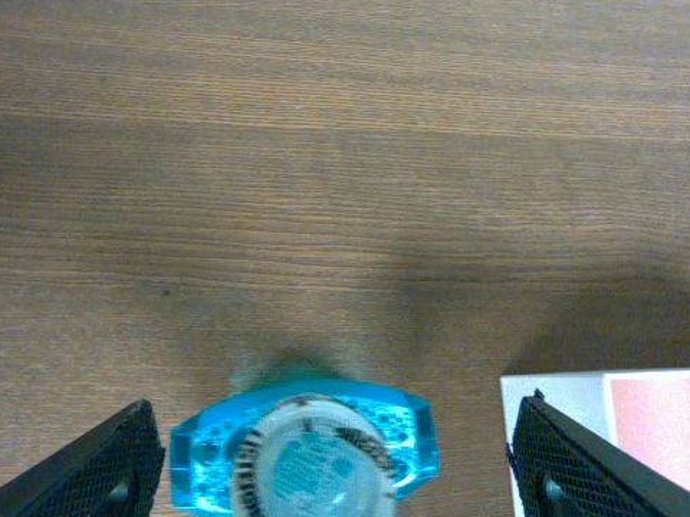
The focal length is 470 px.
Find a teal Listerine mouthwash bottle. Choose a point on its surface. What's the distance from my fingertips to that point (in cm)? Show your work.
Where the fingertips would meet: pixel (335, 424), depth ≈ 9.5 cm
Teal Listerine mouthwash bottle: pixel (315, 447), depth ≈ 8.7 cm
Ahead = object depth - fingertip depth = 8.7 - 9.5 = -0.8 cm
Right of the fingertips ≈ -0.4 cm
Down from the fingertips ≈ 0.2 cm
Distance = sqrt(ahead^2 + right^2 + down^2) = sqrt((-0.8)^2 + (-0.4)^2 + 0.2^2) = 0.9 cm
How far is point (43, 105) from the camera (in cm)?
29.0
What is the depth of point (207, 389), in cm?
25.4
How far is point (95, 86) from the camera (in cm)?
29.6
